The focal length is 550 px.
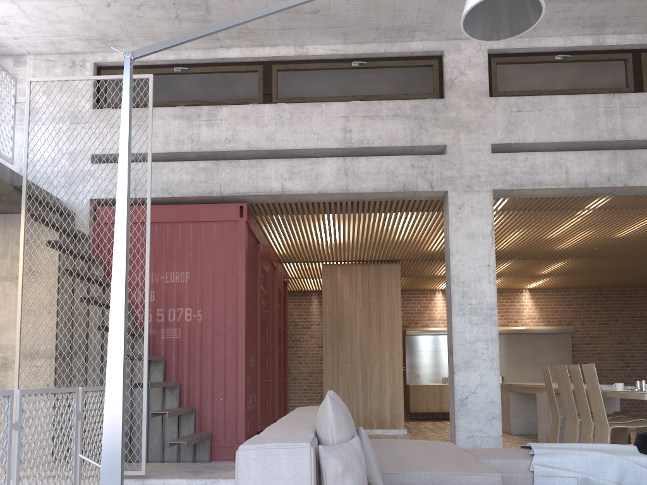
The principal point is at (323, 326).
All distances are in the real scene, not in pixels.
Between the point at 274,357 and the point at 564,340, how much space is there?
7.98 meters

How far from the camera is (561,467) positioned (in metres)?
4.13

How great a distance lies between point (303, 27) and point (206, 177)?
2.07 meters

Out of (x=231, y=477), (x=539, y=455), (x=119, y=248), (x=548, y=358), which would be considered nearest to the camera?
(x=119, y=248)

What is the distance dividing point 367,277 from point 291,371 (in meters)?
4.70

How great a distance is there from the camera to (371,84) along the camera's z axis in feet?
22.4

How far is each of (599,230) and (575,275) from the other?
417 centimetres

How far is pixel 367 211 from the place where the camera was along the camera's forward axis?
7.52 metres

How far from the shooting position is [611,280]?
1294 cm

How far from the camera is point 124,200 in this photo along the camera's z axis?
2.73 metres

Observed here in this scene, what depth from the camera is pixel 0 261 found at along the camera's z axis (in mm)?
6705

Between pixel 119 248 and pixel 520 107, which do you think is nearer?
pixel 119 248

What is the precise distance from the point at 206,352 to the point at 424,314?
870 cm

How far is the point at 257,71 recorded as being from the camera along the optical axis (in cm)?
689

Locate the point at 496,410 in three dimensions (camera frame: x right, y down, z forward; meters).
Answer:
(1.97, 0.96, 6.30)

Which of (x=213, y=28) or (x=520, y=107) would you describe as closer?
(x=213, y=28)

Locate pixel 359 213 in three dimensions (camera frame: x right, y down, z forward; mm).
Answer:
(487, -1514, 7434)

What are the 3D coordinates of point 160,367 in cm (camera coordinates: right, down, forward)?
(-192, 49, 651)

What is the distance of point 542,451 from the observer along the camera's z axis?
4.26 metres

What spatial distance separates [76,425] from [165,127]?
3943 mm

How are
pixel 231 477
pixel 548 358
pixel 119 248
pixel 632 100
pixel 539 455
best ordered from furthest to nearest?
pixel 548 358, pixel 632 100, pixel 231 477, pixel 539 455, pixel 119 248

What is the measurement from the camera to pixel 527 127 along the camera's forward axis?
21.6 ft
